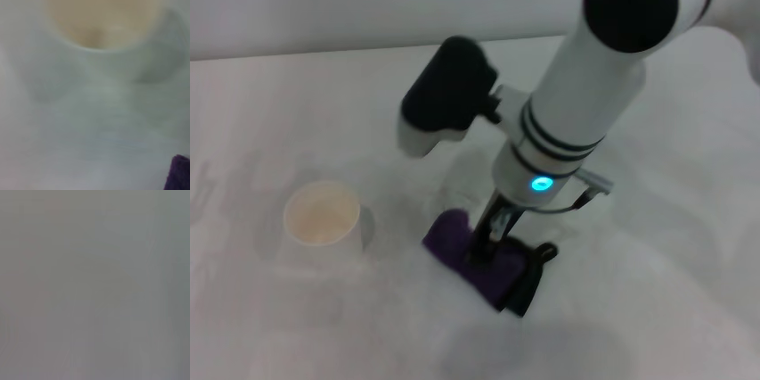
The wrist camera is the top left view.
distance between the cup at (102, 19) and the spot at pixel (91, 140) = 110 millimeters
distance between the spot at pixel (30, 78) and the spot at pixel (133, 146) = 107 millimeters
measured depth of the spot at pixel (73, 51) = 258 millimeters
the cup at (102, 19) z-depth = 263 millimeters
depth reading for the spot at pixel (36, 142) = 239 millimeters
depth at the spot at pixel (91, 140) = 233 millimeters
